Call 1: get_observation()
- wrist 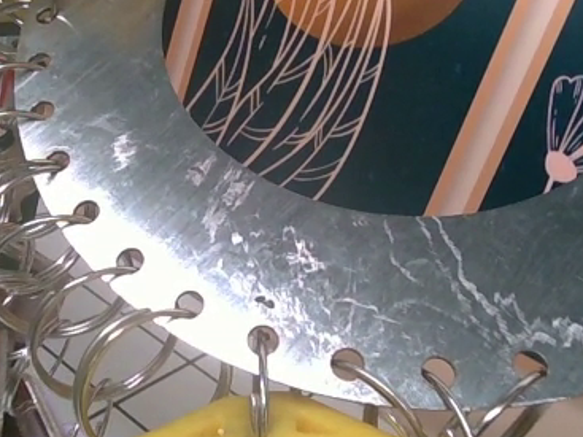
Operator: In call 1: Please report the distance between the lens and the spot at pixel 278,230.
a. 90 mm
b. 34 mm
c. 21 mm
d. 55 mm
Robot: a.
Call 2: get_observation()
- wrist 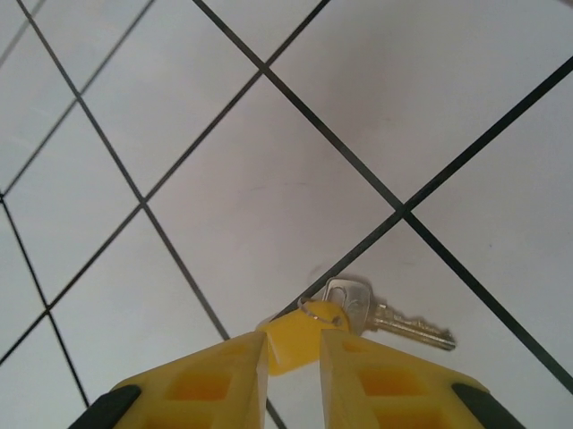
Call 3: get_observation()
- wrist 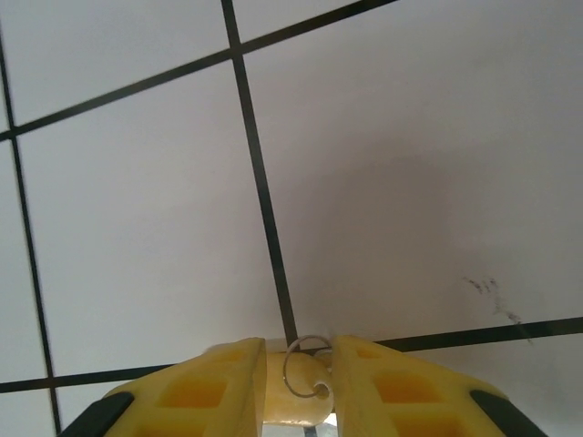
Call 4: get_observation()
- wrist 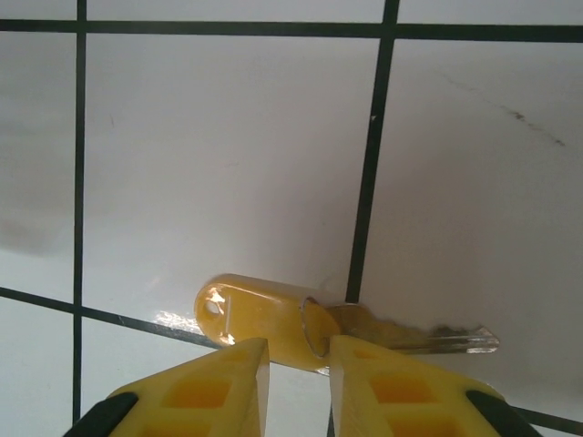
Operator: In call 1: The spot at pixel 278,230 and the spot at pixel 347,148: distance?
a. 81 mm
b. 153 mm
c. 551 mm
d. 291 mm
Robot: c.
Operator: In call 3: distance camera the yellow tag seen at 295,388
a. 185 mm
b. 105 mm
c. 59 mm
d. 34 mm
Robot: b.
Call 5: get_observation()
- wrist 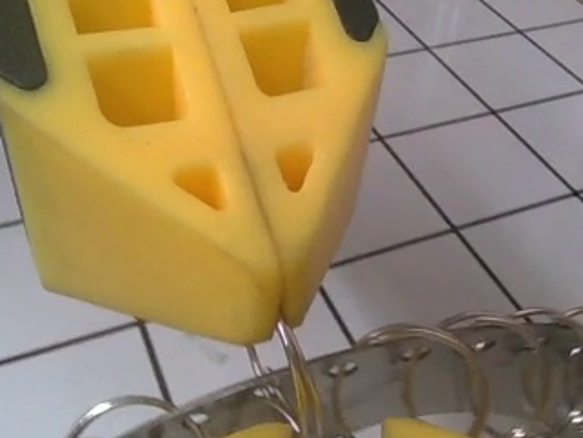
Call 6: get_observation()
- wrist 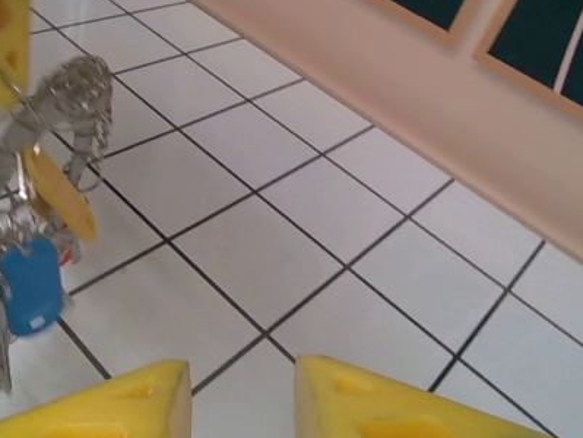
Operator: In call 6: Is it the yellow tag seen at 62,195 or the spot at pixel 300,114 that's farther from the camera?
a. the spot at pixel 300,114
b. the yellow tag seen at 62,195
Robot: a.
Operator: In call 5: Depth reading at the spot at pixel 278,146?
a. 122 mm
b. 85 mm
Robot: b.
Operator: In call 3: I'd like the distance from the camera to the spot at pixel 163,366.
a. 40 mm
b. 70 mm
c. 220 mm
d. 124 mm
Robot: d.
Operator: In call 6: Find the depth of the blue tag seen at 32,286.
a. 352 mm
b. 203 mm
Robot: b.
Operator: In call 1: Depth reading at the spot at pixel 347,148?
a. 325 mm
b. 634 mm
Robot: b.
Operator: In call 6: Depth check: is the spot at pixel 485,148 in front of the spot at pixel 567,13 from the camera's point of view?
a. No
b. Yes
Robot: a.
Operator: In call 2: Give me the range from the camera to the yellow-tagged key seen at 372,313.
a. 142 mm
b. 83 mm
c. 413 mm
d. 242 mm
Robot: a.
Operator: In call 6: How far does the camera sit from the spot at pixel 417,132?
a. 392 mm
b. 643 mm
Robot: b.
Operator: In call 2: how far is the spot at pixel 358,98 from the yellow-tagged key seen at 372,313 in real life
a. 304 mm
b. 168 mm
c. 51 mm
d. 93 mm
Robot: d.
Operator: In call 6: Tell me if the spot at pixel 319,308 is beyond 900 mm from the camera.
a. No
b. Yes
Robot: a.
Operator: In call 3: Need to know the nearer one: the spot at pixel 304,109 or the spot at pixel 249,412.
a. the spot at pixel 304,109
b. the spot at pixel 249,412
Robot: b.
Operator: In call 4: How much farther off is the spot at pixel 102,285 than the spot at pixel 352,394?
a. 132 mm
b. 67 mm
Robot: b.
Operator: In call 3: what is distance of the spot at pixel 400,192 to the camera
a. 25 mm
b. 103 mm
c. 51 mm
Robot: b.
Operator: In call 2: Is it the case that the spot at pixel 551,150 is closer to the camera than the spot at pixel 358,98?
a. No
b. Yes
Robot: b.
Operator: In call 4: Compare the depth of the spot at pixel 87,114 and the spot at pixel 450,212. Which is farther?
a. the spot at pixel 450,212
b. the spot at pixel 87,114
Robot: b.
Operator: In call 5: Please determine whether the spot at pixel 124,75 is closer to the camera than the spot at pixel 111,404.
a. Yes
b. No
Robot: a.
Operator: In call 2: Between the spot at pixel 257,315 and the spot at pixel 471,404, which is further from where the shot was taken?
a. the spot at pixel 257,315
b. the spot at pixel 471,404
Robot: a.
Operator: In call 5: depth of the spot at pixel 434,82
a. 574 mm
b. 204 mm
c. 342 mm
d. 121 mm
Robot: a.
